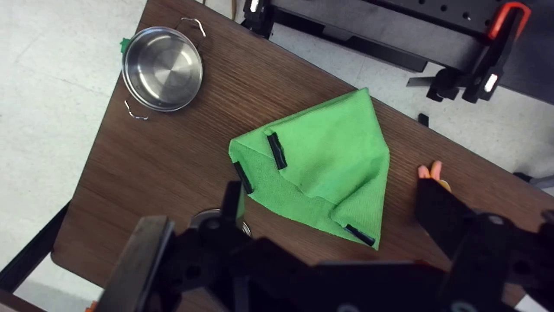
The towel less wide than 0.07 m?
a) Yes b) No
b) No
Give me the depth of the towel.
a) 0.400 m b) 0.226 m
a) 0.400 m
